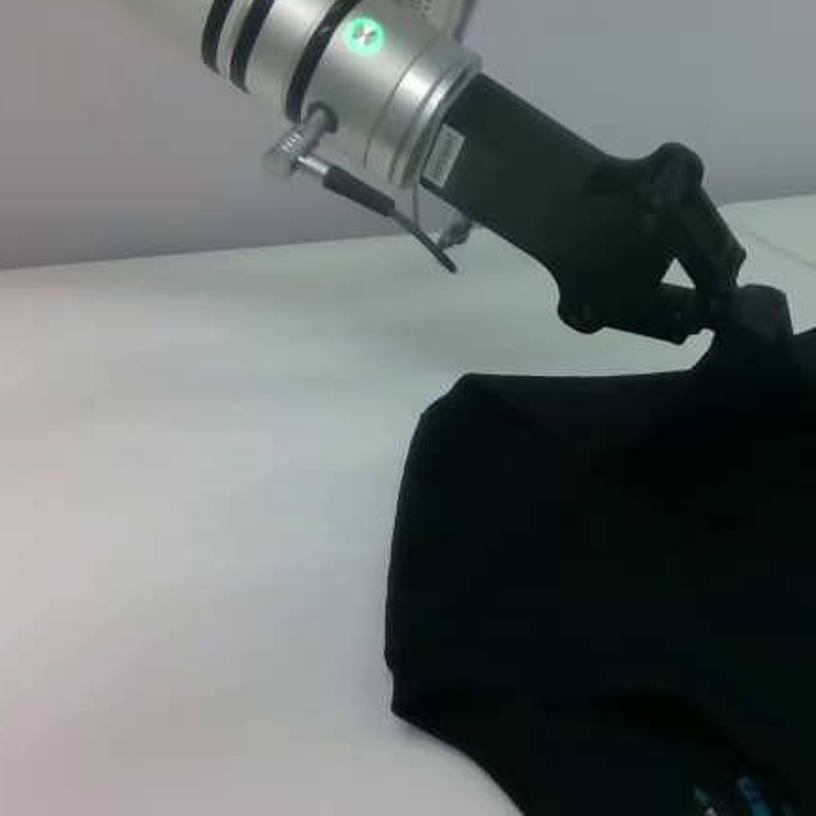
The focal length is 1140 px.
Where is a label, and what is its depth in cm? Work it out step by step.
Pixel: (450, 143)
Endpoints: (433, 182), (454, 130)
Span in pixels = sqrt((454 - 433)^2 + (182 - 130)^2) = 56 px
Real span: about 2.1 cm
Depth = focal length * real span / span in pixels = 1140 * 2.1 / 56 = 42.8 cm
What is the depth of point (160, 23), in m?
0.413
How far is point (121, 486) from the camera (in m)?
0.434
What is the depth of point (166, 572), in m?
0.382
